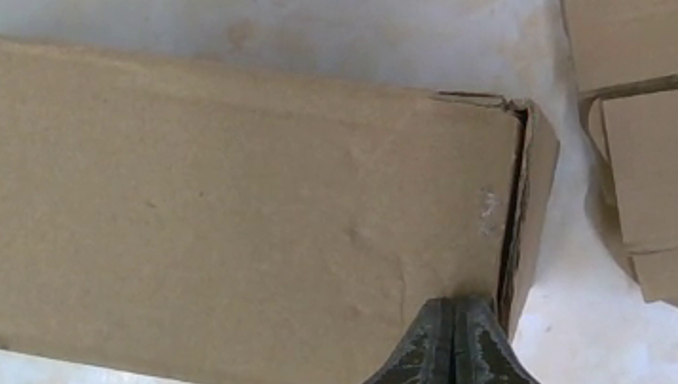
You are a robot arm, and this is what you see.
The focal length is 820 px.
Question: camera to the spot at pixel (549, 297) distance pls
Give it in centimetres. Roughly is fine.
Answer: 32

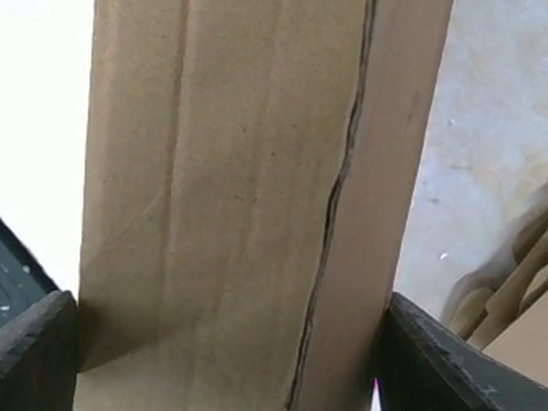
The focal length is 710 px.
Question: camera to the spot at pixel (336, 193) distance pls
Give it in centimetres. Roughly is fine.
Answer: 12

